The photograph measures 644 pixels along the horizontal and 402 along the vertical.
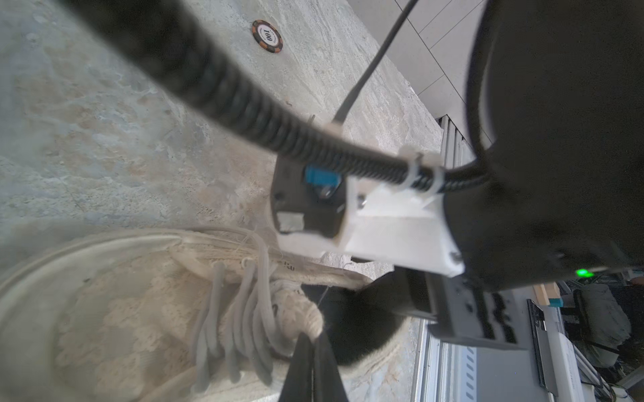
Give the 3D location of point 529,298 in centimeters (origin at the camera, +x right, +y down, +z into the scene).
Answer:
(49.9, 18.7, 51.3)

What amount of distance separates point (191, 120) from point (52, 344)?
0.521 ft

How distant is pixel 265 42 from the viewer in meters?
0.264

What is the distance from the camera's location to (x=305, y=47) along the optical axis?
306 millimetres

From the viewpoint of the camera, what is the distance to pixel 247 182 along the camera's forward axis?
0.205 m

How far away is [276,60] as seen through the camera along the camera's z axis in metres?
0.268

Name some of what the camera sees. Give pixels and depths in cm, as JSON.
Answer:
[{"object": "shoe", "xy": [122, 313], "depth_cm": 13.0}, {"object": "tongue", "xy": [303, 313], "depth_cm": 9.8}, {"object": "tabletop", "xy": [104, 104], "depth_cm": 15.9}]

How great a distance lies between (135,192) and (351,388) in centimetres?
23.5

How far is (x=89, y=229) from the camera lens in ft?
0.447

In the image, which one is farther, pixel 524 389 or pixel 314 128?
pixel 524 389

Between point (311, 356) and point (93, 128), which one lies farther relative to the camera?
point (93, 128)

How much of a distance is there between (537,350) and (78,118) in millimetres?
767

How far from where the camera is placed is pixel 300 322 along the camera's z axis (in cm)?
9.6

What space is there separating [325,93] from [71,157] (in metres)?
0.262

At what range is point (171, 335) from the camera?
5.30 inches

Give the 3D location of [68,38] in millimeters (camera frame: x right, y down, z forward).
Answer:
(-170, -114, 158)

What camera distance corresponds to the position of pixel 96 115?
154 mm

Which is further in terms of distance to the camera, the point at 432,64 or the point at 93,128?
the point at 432,64
